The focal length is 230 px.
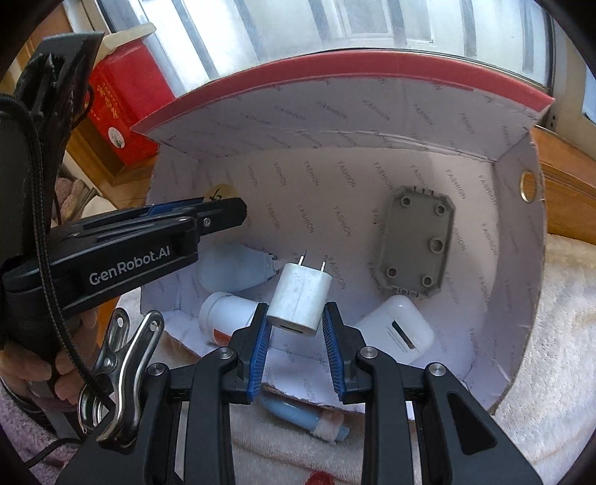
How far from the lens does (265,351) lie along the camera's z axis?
9.5 centimetres

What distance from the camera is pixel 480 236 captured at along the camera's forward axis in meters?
0.118

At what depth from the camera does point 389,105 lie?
99 mm

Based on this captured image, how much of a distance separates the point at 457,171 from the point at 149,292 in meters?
0.275

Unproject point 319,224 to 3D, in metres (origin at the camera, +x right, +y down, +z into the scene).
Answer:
(0.015, -0.018, 0.163)

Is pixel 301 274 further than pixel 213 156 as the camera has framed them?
No

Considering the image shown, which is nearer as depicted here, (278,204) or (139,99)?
(278,204)

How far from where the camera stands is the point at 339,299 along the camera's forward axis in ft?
0.503

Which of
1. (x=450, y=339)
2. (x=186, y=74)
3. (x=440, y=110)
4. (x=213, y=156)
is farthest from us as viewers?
(x=186, y=74)

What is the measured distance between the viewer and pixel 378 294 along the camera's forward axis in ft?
0.471

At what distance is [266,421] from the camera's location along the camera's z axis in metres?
0.133

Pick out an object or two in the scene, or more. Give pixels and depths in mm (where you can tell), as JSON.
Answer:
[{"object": "white towel", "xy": [540, 335]}, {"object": "white pill bottle", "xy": [223, 315], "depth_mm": 145}, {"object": "white earbud case", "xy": [397, 331], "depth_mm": 119}, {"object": "blue tube", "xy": [301, 417], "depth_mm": 117}, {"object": "white plug charger", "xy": [300, 296], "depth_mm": 106}, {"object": "box floor", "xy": [354, 194], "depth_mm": 155}]

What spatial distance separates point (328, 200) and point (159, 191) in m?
0.154

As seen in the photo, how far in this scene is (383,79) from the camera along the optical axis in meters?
0.078

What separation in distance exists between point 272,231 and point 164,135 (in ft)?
0.422

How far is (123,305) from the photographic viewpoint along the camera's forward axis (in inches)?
9.64

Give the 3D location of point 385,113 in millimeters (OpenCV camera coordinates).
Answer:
(50, -78, 108)
